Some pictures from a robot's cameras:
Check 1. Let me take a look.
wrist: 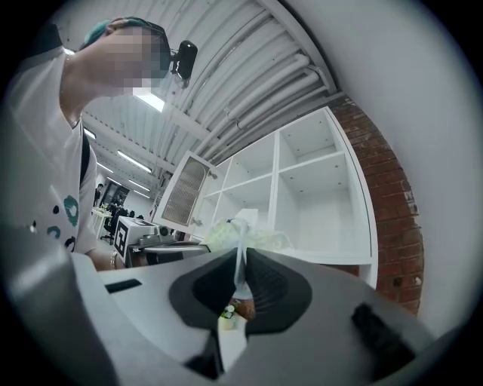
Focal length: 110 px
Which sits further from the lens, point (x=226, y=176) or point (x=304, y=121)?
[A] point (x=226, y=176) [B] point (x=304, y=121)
A

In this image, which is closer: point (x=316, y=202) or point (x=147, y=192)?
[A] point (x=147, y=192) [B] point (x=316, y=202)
B

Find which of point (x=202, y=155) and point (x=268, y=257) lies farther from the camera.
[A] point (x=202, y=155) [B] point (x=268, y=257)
A

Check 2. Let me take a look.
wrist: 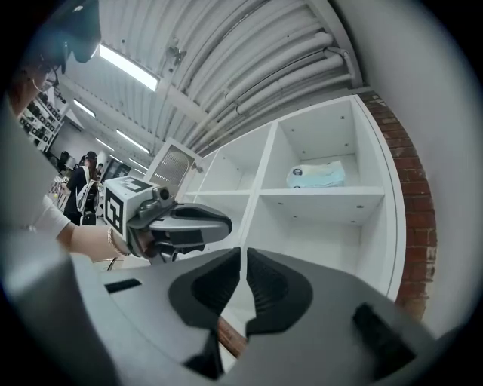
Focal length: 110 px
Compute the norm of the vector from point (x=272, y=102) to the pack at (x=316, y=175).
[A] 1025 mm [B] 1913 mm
A

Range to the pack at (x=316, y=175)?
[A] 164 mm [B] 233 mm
B

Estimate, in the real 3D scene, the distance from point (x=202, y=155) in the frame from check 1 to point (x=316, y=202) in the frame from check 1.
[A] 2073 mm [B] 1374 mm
A

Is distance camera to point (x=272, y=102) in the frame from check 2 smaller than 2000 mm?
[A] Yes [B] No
A

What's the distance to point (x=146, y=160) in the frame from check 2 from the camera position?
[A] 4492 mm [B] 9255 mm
A

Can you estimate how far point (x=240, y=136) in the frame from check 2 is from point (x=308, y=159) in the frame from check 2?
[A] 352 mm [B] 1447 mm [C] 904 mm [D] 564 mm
A

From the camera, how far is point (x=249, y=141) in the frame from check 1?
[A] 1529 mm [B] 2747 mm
A

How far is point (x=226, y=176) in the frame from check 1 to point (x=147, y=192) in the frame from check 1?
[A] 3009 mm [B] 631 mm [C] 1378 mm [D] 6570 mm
D

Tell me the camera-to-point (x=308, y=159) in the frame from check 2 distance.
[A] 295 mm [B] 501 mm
B

